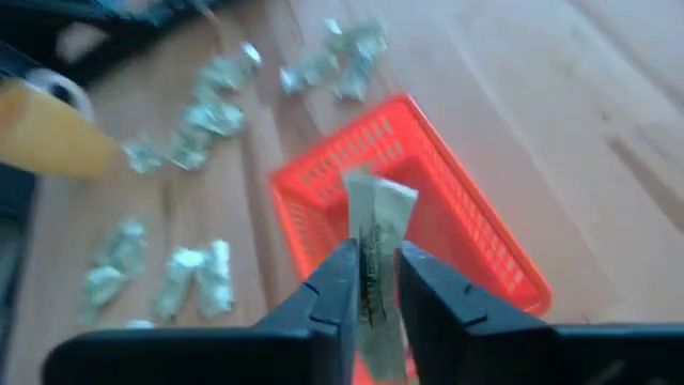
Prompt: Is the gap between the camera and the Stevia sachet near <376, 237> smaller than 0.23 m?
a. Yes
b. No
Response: a

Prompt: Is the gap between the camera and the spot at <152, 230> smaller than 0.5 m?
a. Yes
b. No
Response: a

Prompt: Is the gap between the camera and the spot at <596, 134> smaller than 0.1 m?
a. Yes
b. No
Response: b

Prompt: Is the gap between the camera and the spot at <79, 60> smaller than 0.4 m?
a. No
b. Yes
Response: a

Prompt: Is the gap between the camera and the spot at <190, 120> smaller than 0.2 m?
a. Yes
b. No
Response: b

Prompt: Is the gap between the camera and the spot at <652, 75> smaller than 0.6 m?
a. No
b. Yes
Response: b

